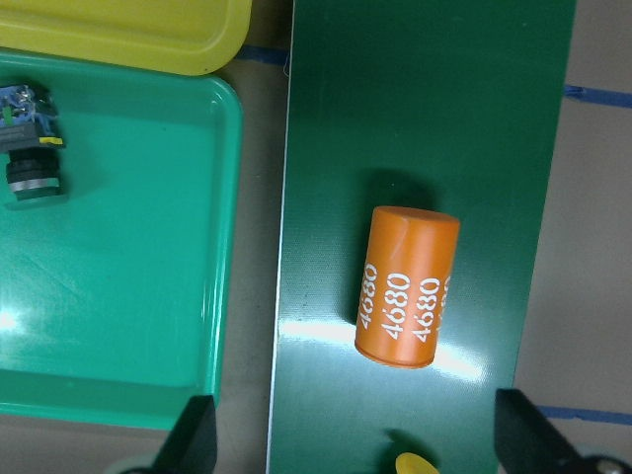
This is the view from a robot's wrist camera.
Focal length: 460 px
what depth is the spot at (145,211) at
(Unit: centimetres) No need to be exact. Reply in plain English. It's roughly 32 cm from the lens.
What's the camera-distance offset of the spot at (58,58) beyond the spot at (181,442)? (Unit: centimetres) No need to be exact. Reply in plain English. The gap is 17 cm.
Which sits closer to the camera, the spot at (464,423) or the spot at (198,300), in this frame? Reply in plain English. The spot at (464,423).
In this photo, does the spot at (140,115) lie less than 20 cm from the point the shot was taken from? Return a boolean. False
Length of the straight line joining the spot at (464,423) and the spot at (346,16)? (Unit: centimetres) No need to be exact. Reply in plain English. roughly 25 cm
